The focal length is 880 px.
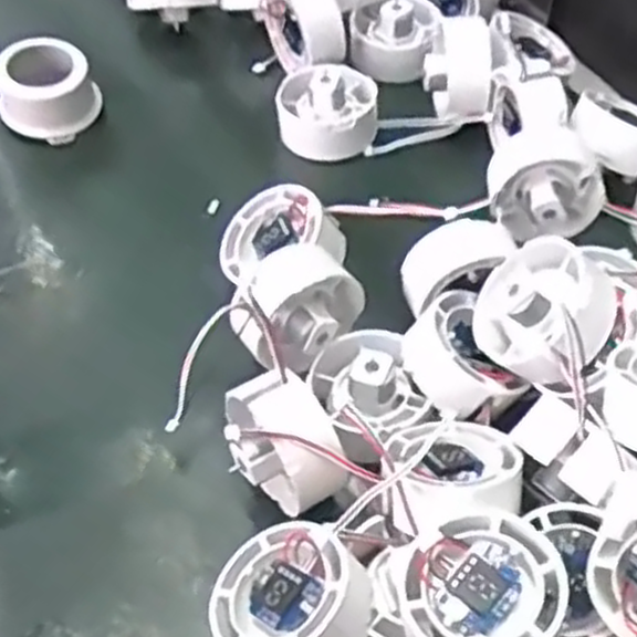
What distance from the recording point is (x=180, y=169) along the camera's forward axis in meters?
0.537

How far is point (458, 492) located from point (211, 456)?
0.121 meters

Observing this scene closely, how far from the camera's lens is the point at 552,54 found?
1.677ft

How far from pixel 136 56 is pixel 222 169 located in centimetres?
10.3

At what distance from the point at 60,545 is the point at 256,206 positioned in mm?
178

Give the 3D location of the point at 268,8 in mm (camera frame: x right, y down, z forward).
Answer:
(-28, -177, 534)

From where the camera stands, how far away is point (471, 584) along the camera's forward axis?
0.274 metres

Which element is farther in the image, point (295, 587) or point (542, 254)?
point (542, 254)

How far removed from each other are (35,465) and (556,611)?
23.0cm

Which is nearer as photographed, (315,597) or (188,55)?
(315,597)

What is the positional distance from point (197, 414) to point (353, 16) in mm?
287

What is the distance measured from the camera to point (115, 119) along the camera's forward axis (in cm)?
53.1

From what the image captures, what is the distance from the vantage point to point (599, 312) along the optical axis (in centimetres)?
33.3

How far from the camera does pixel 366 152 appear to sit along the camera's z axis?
49.7cm

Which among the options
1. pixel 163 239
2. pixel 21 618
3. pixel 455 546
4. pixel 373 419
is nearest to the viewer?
pixel 455 546

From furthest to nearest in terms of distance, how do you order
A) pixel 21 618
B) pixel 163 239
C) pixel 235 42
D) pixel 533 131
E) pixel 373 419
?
pixel 235 42 > pixel 163 239 > pixel 533 131 > pixel 373 419 > pixel 21 618

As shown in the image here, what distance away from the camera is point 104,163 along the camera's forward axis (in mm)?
510

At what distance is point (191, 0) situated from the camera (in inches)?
22.29

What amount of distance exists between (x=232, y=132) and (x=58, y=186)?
0.432 feet

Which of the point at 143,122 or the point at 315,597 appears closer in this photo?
the point at 315,597

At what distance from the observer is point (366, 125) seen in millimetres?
494

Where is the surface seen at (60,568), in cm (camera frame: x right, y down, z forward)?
(-10.1, 9.8, 34.2)

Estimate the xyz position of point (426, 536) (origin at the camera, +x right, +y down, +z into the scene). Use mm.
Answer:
(36, 73, 287)
